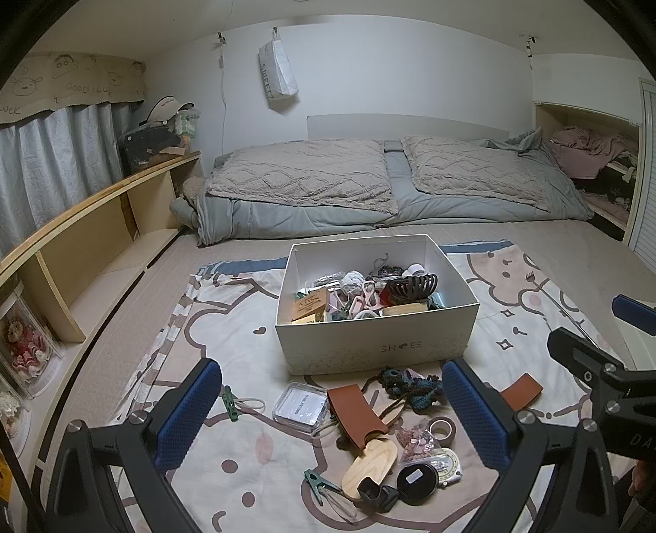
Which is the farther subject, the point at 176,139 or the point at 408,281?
the point at 176,139

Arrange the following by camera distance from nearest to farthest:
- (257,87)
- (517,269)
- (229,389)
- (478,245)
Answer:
(229,389), (517,269), (478,245), (257,87)

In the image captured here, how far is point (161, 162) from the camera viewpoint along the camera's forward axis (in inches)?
39.56

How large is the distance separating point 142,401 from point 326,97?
1.322 m

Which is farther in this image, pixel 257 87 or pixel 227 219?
pixel 257 87

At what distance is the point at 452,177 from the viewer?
36.51 inches

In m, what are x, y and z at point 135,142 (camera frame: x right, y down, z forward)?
(-0.916, -0.617, 0.920)

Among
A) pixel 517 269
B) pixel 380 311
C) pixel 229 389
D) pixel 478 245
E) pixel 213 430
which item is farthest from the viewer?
pixel 478 245

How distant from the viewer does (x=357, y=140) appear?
111.2cm

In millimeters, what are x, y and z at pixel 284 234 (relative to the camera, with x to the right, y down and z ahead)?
(-151, -113, 904)

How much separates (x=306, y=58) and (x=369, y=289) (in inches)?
45.69

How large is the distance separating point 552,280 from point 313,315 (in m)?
0.670

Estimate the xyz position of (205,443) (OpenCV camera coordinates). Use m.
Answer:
(-0.176, 0.248, 0.285)

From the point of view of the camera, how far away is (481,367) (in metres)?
0.376

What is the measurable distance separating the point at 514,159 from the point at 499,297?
901 mm

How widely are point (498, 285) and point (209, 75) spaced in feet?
4.998

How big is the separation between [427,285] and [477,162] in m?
0.826

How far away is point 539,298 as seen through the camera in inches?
19.84

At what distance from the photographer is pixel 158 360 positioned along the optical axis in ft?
1.298

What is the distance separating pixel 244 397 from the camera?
36.8 centimetres

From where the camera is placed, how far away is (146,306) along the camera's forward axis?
1.890ft

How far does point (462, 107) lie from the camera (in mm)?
1062

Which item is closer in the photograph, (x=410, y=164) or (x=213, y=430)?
(x=213, y=430)
